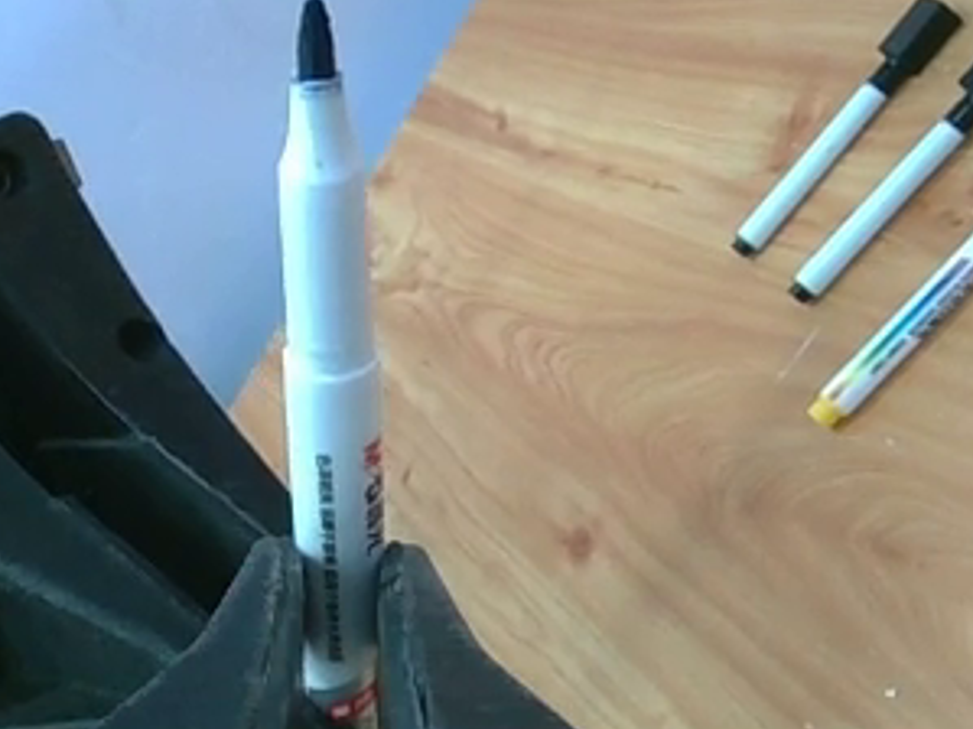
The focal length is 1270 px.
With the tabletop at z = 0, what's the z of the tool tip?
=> I'd estimate 23 centimeters.
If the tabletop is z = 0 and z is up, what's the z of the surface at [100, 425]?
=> It's 24 centimeters up.
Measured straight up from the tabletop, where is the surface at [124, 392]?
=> Its height is 24 centimeters.
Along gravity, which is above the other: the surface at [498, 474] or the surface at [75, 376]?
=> The surface at [75, 376] is higher.
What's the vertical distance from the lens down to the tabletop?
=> The camera is at 30 centimeters.
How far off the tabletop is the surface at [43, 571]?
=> It's 25 centimeters up.
